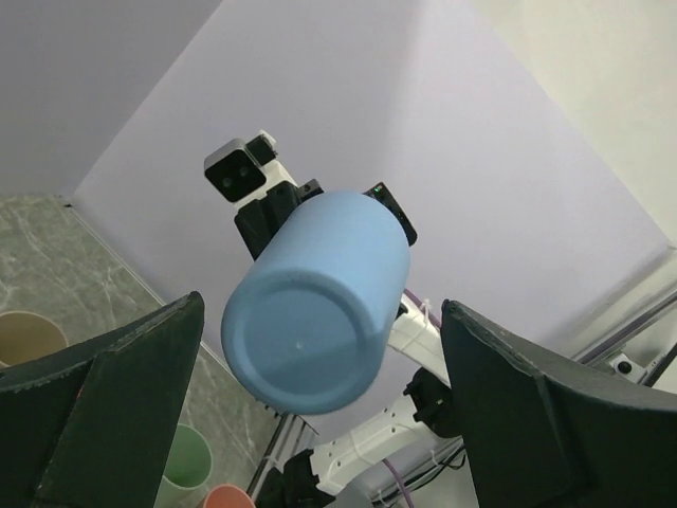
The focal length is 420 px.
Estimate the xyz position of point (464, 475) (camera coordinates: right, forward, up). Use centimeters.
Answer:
(30.8, 99.0, -52.8)

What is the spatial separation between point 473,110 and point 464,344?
805mm

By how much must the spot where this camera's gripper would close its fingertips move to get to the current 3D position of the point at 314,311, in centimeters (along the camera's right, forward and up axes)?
(-0.2, -0.2, -0.2)

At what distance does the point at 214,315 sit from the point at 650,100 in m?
1.018

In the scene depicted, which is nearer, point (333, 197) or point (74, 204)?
point (333, 197)

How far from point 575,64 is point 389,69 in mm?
369

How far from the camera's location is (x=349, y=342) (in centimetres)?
14.8

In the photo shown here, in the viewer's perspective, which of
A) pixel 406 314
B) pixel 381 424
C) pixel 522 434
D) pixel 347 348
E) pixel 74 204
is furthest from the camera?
pixel 74 204

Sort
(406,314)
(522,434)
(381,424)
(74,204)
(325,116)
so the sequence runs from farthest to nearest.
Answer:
(74,204) > (325,116) > (381,424) > (406,314) > (522,434)

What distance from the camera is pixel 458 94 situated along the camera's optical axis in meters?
0.817

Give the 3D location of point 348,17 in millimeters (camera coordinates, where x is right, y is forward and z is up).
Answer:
(23, 804, 468)

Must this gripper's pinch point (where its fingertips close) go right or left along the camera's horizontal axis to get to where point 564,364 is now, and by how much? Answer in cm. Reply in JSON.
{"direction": "right", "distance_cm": 5.4}

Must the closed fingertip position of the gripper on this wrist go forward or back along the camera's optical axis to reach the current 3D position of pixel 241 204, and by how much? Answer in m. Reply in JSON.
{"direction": "forward", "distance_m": 0.219}

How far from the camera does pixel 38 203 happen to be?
83.0 cm

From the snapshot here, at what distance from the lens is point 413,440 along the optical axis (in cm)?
60.2

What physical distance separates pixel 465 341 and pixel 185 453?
55.1cm

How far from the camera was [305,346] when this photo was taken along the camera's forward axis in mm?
150

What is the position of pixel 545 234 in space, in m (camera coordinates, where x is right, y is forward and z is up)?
(0.434, 0.859, 0.047)

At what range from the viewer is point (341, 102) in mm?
837

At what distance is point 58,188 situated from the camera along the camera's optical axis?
0.894 m

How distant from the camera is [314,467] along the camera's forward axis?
64.0 centimetres

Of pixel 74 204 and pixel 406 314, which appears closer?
pixel 406 314

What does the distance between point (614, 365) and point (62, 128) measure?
1.150 meters

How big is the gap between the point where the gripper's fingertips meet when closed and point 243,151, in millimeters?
232

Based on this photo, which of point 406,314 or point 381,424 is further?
point 381,424

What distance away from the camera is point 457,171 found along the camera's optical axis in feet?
2.782

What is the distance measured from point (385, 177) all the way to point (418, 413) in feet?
1.561
